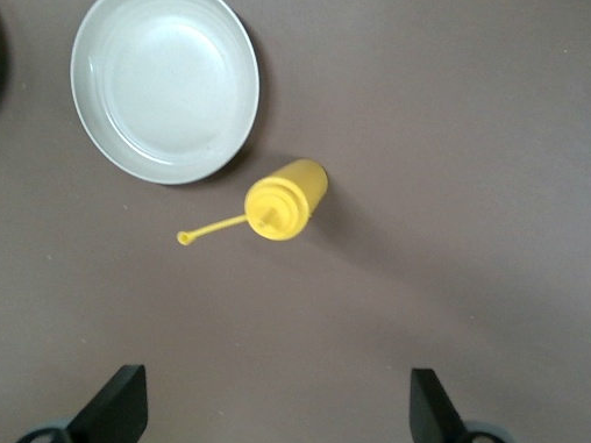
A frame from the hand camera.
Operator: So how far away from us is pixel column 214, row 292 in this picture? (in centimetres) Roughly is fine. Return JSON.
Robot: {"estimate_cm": 52}
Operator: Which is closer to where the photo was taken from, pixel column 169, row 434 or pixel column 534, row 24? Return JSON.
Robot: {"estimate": "pixel column 534, row 24"}
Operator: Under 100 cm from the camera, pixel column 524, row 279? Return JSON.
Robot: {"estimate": true}
